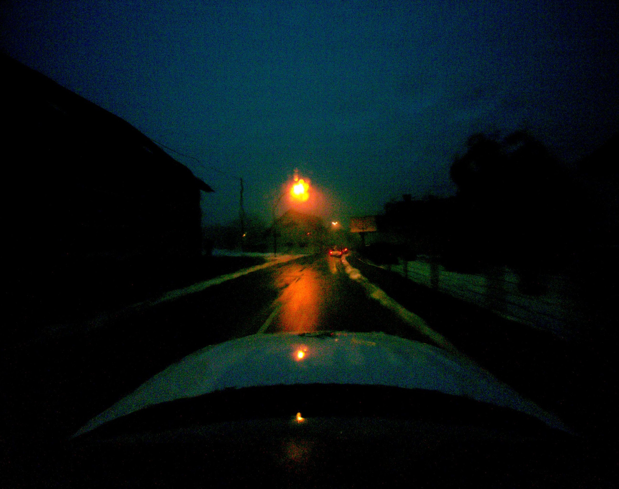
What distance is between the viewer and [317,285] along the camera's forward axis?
350 inches

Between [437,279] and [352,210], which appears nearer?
[437,279]

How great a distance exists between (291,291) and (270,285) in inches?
58.3

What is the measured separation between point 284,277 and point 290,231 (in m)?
41.3

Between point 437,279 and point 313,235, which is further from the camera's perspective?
point 313,235

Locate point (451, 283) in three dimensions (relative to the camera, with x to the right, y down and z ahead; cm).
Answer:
(423, 123, 710)

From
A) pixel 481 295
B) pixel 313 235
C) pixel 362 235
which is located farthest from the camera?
pixel 313 235

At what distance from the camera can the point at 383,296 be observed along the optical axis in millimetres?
6500

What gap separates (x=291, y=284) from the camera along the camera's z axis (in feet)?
29.8

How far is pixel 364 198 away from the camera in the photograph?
81.1ft

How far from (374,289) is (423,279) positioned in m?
2.26

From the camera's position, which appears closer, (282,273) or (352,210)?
(282,273)

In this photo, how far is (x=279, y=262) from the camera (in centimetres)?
2112

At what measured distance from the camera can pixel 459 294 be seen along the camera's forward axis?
6103 mm

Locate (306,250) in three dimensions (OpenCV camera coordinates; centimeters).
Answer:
(-164, 165, 5116)

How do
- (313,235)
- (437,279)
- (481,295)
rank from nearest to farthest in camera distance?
(481,295), (437,279), (313,235)

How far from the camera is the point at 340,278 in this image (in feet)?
36.2

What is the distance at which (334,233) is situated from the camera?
2561 cm

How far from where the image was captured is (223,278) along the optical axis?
10381 millimetres

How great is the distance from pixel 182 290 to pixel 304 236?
43.7 metres

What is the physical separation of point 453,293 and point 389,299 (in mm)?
1877

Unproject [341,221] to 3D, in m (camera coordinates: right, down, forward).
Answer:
(3.00, -2.34, 25.52)

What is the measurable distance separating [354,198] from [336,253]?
42.3 ft
